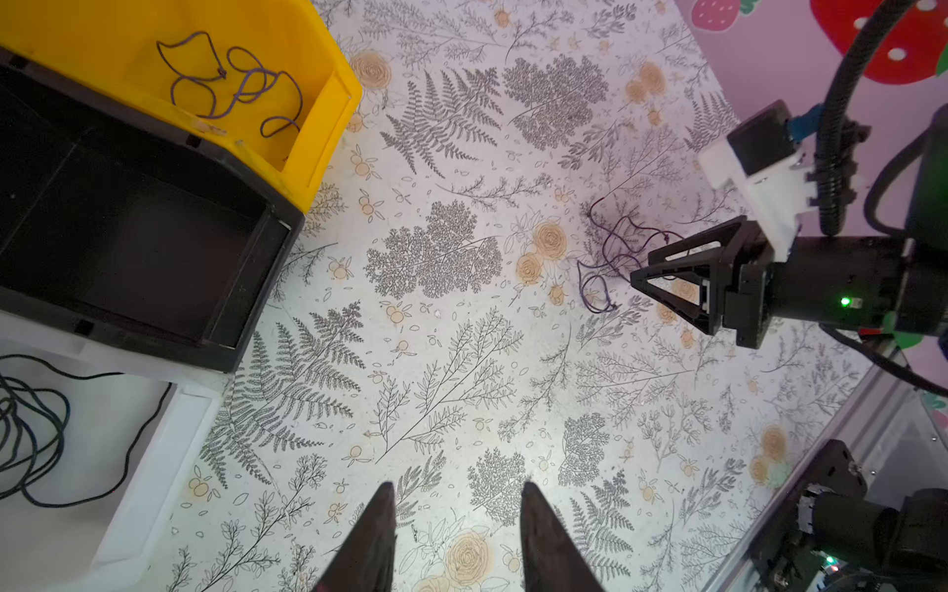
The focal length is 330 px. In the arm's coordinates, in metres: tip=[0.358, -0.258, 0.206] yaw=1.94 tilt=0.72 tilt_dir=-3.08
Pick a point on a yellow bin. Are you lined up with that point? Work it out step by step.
Yellow bin: pixel (90, 40)
Where the gripper would land if lowered vertically: (396, 426)
Gap right in the picture ≈ -0.220 m
Gap up in the picture ≈ 0.250 m
Picture right, in the arm's axes = (cos(yaw), sin(yaw)) = (cos(1.94), sin(1.94)) = (-0.361, 0.933)
Picture up, in the arm's axes = (-sin(yaw), cos(yaw)) = (-0.933, -0.361)
Move = gap right * picture right + gap up * picture up = -0.220 * (-0.361, 0.933) + 0.250 * (-0.933, -0.361) = (-0.154, -0.296) m
New position = tip + move = (0.358, -0.258) + (-0.154, -0.296) = (0.204, -0.554) m
Distance to move = sqrt((-0.154)^2 + (-0.296)^2) = 0.334 m
Lined up (within 0.02 m)? 0.334 >= 0.02, so no
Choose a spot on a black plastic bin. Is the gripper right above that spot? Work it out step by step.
Black plastic bin: pixel (149, 235)
Where the gripper would land if lowered vertically: (396, 426)
Gap right in the picture ≈ -0.189 m
Gap up in the picture ≈ 0.136 m
Picture right, in the arm's axes = (cos(yaw), sin(yaw)) = (cos(1.94), sin(1.94)) = (-0.361, 0.933)
Picture up, in the arm's axes = (-sin(yaw), cos(yaw)) = (-0.933, -0.361)
Move = gap right * picture right + gap up * picture up = -0.189 * (-0.361, 0.933) + 0.136 * (-0.933, -0.361) = (-0.059, -0.225) m
New position = tip + move = (0.358, -0.258) + (-0.059, -0.225) = (0.299, -0.483) m
Distance to move = sqrt((-0.059)^2 + (-0.225)^2) = 0.233 m
Lined up (within 0.02 m)? 0.233 >= 0.02, so no
